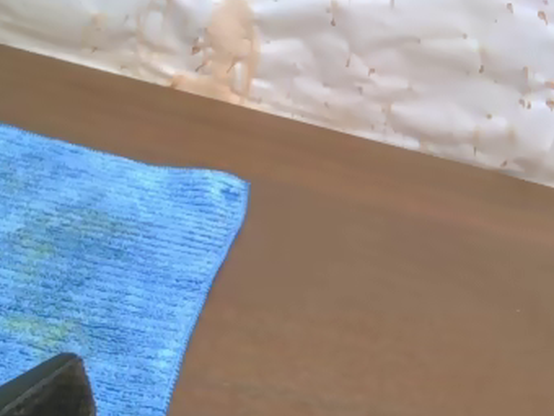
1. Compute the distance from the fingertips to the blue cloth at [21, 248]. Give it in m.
0.300
